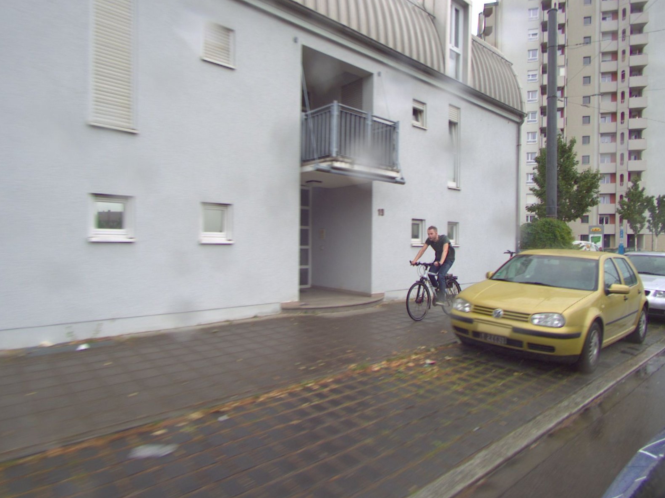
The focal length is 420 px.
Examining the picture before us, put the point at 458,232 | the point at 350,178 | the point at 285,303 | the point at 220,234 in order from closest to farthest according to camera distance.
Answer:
the point at 220,234 < the point at 285,303 < the point at 350,178 < the point at 458,232

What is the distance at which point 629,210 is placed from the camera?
28984 millimetres

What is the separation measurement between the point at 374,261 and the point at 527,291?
4.43 meters

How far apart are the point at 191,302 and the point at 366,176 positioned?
13.4 ft

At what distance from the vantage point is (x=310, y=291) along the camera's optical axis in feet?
32.7

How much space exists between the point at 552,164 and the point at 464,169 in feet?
26.4

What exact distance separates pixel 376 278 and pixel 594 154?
60.3m

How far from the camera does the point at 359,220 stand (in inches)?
392

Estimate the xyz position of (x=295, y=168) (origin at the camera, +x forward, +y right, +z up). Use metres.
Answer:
(8.10, -0.72, 1.52)

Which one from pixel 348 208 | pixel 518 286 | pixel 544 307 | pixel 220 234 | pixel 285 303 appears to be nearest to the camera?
pixel 544 307

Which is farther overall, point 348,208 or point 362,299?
point 348,208

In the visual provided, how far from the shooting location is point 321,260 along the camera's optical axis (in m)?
11.0

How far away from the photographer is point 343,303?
837 centimetres

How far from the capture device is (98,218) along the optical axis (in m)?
5.87

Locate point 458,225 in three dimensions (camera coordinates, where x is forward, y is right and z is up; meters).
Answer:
(12.05, 3.59, 0.64)

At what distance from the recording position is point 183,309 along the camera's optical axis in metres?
6.60

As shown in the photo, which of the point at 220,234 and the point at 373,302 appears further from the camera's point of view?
the point at 373,302

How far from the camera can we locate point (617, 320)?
18.8 ft

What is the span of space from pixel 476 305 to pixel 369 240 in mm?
4369

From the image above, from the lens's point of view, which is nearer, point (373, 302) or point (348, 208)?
point (373, 302)

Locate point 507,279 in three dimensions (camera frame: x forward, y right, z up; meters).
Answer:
(6.08, 2.51, -0.43)

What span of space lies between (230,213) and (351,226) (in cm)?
368

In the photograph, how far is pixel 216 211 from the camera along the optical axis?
7.07 meters
